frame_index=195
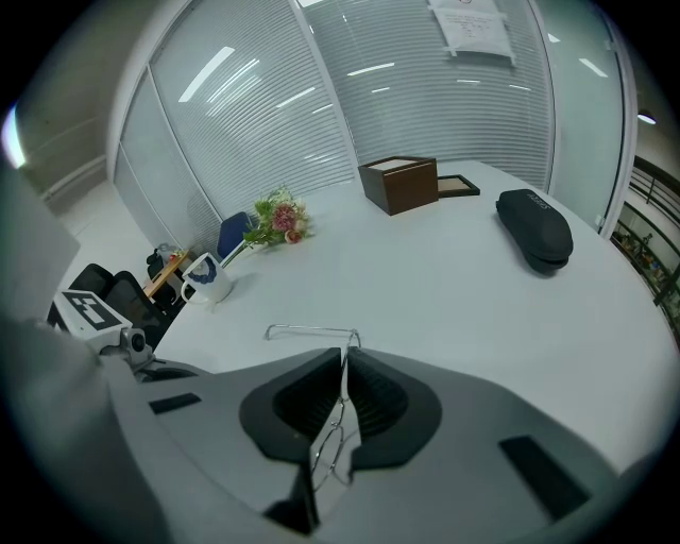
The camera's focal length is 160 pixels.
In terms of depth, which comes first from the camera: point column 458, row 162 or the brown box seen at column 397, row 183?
The brown box seen at column 397, row 183
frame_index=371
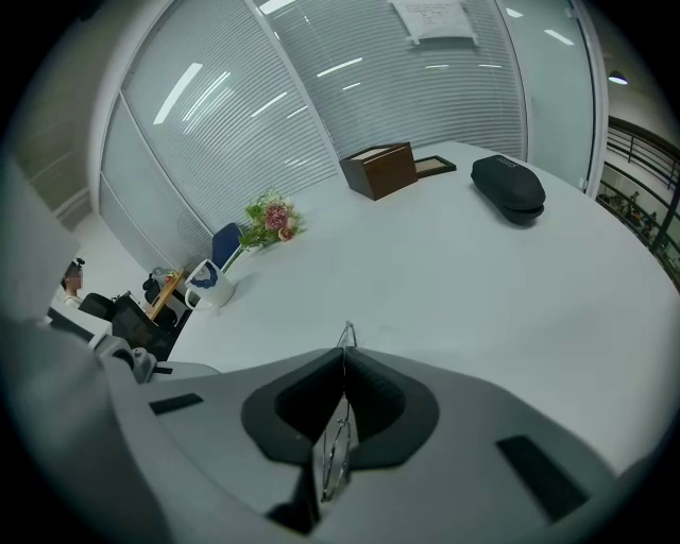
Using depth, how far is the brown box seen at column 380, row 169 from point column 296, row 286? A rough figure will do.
29 centimeters
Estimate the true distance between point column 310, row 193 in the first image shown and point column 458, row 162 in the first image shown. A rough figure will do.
74 centimeters
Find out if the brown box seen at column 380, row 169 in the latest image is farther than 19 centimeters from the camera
Yes
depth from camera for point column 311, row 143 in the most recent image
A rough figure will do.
64 centimeters
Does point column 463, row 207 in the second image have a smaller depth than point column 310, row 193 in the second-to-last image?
Yes
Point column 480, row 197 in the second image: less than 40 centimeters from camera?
Yes
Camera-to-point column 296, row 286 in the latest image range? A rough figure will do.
25 centimeters
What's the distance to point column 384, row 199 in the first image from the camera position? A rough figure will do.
32 centimeters
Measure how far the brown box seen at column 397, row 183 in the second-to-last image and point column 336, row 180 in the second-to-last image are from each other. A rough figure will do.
55 centimeters
